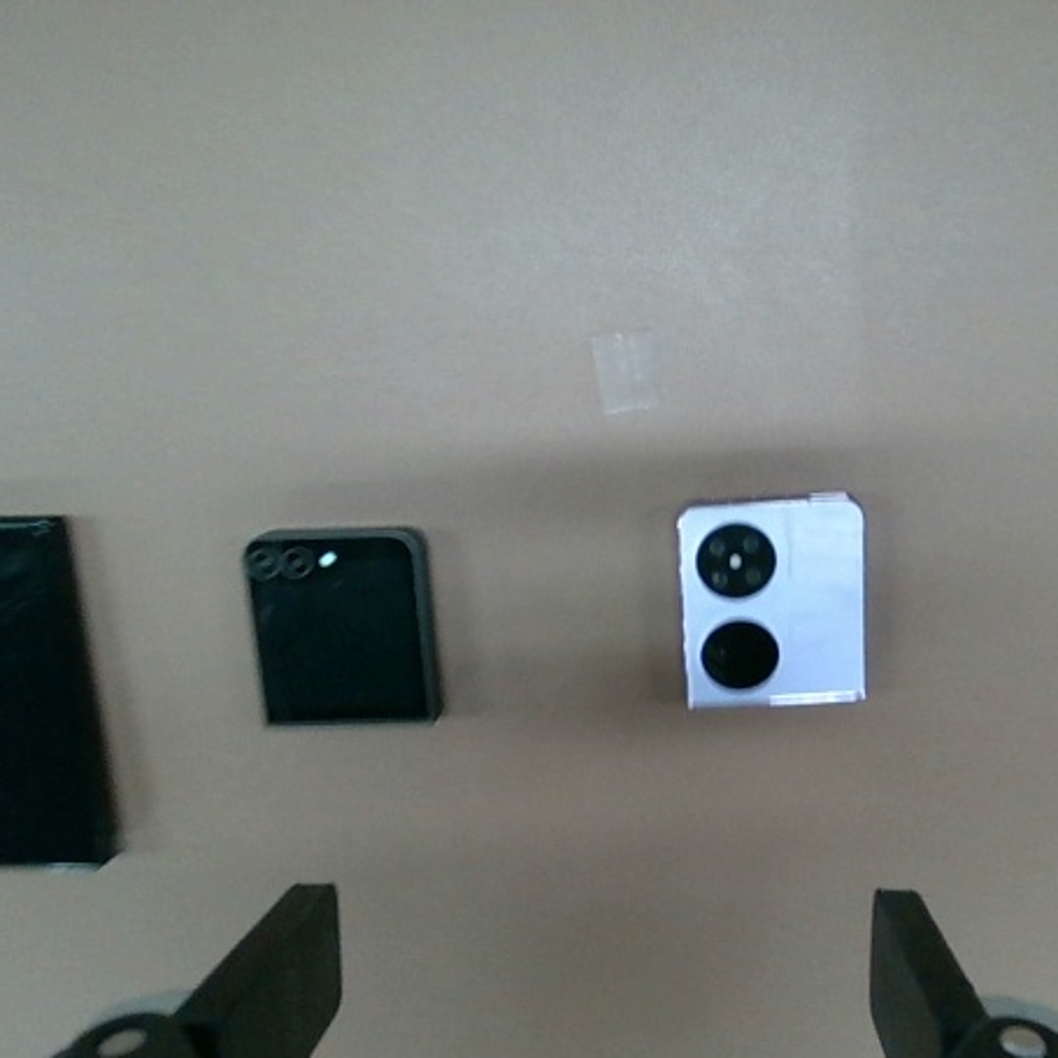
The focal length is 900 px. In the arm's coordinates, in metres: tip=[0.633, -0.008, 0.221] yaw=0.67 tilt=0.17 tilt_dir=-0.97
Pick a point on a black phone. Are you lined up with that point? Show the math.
Black phone: pixel (340, 598)
Where the gripper would land: (646, 578)
Error right in the picture ≈ -0.128 m
Error up in the picture ≈ -0.003 m
Picture right, in the arm's axes = (cos(yaw), sin(yaw)) = (cos(0.67), sin(0.67)) = (0.784, 0.621)
Picture up, in the arm's axes = (-sin(yaw), cos(yaw)) = (-0.621, 0.784)
Move = error right × picture right + error up × picture up = -0.128 × (0.784, 0.621) + (-0.003) × (-0.621, 0.784) = (-0.098, -0.082) m
New position = tip + move = (0.633, -0.008) + (-0.098, -0.082) = (0.535, -0.090) m
Length of the move = √((-0.098)² + (-0.082)²) = 0.128 m
Lined up (within 0.02 m)? 0.128 ≥ 0.02, so no
